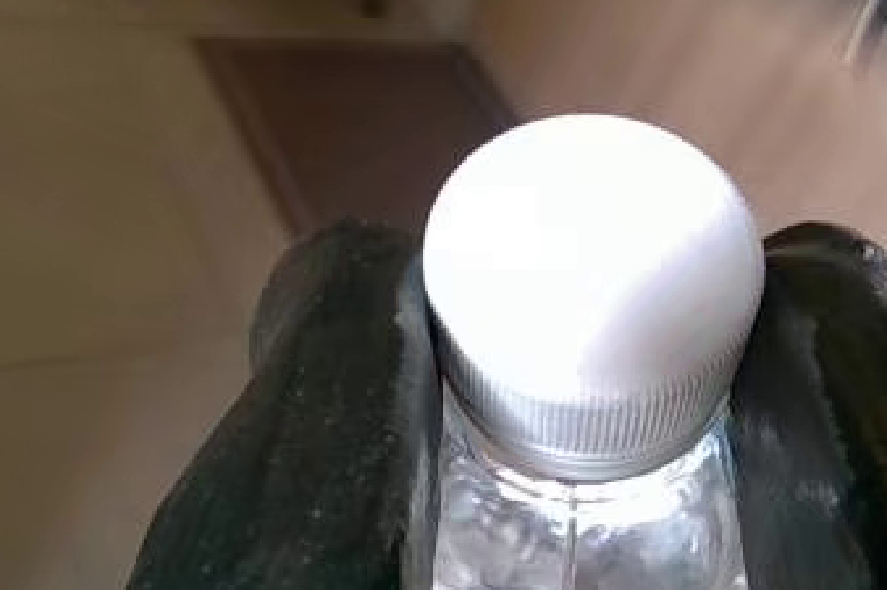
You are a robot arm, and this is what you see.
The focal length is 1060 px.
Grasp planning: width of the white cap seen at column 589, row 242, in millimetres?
Roughly 26 millimetres.
